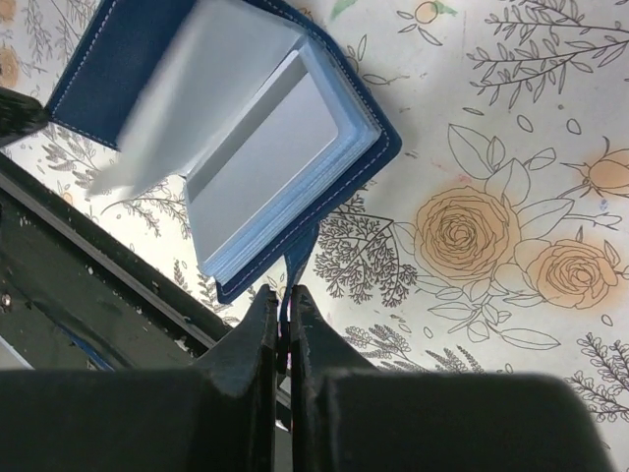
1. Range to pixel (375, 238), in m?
It's 0.194 metres away.
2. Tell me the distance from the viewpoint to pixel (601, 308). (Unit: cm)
I'd estimate 16.2 centimetres.
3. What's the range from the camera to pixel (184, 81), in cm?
Around 16.6 centimetres.
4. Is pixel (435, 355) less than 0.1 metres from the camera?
nope
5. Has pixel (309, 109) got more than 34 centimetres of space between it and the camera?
nope
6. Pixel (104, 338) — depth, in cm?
Close to 28.8 centimetres.
